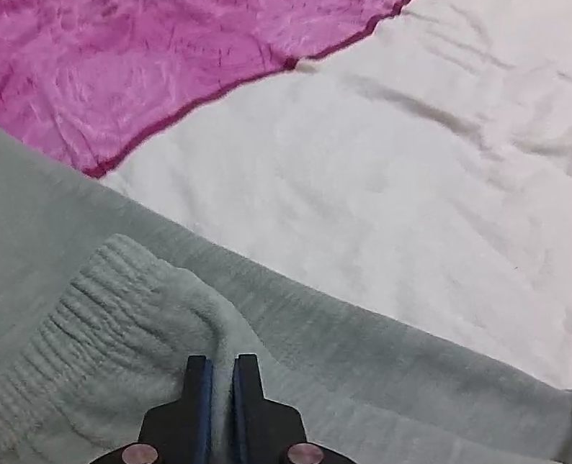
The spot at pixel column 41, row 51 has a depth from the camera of 11.6 inches.
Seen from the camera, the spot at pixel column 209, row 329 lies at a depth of 4.9 inches.
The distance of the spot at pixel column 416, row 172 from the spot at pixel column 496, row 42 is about 8.1 inches.
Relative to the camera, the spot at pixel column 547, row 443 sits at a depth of 5.0 inches.
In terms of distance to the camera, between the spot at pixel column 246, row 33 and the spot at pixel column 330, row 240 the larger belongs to the spot at pixel column 246, row 33.
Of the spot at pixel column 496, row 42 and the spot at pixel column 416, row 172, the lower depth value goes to the spot at pixel column 416, row 172.
